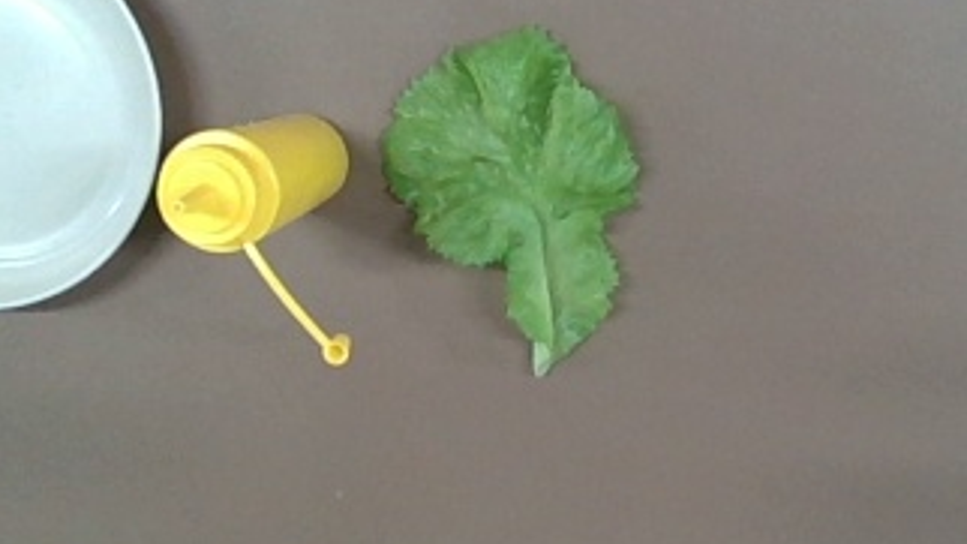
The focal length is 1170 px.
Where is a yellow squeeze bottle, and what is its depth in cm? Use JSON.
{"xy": [247, 190], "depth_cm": 43.6}
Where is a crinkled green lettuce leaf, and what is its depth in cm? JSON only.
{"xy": [518, 169], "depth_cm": 57.0}
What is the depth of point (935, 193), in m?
0.583
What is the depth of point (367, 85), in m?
0.580
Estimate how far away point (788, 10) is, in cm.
56.8
